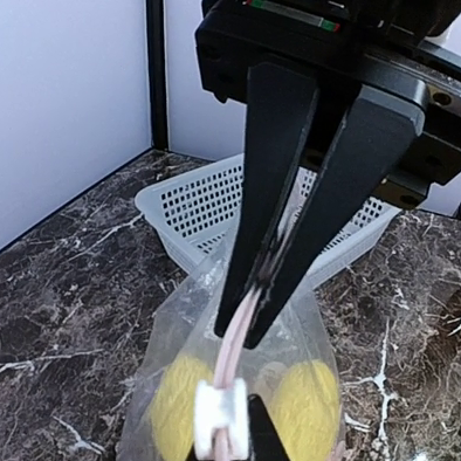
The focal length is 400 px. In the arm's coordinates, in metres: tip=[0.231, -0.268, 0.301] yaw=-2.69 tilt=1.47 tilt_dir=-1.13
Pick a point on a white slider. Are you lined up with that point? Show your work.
White slider: pixel (220, 407)
Where the gripper would land if lowered straight down: (237, 411)
Error right in the image ~ -0.004 m
Error up in the image ~ -0.006 m
Image right, in the arm's axes = (cos(yaw), sin(yaw)) = (cos(-2.69), sin(-2.69)) = (-0.900, -0.436)
Image up, in the arm's axes = (-sin(yaw), cos(yaw)) = (0.436, -0.900)
Move = error right * image right + error up * image up = -0.004 * (-0.900, -0.436) + (-0.006) * (0.436, -0.900) = (0.001, 0.007) m
Goal = tip + move = (0.231, -0.268) + (0.001, 0.007) = (0.232, -0.261) m
Distance to move = sqrt(0.001**2 + 0.007**2) = 0.007 m
Lined up (within 0.02 m)? 0.007 < 0.02, so yes
